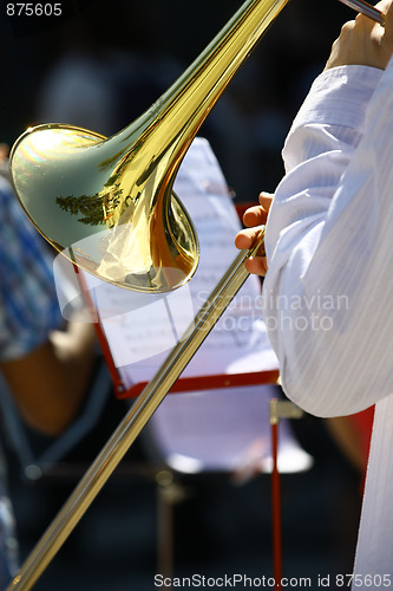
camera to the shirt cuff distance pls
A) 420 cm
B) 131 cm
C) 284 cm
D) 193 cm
B

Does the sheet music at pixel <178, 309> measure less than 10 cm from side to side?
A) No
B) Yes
A

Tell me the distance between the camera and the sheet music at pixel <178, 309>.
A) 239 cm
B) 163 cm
B

